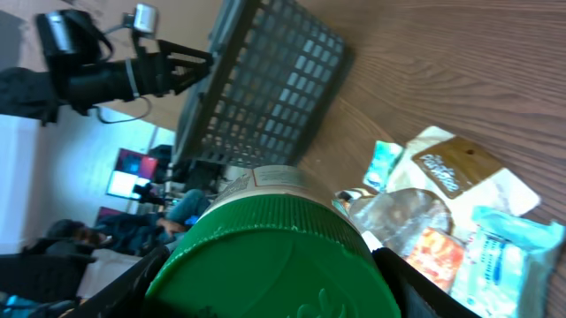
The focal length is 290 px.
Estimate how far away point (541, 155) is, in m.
0.284
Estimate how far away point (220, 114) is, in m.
0.568
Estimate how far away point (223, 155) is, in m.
0.620
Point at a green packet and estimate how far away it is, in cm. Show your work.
Location: (387, 151)
Endpoints: (370, 187), (391, 143)
Size in pixels = sqrt((391 - 370)**2 + (187 - 143)**2) = 49 px
True size ~ 7.2 cm
Distance = focal length * true size / size in pixels = 290 * 7.2 / 49 = 42.6 cm
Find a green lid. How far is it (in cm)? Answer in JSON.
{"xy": [270, 260], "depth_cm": 7.3}
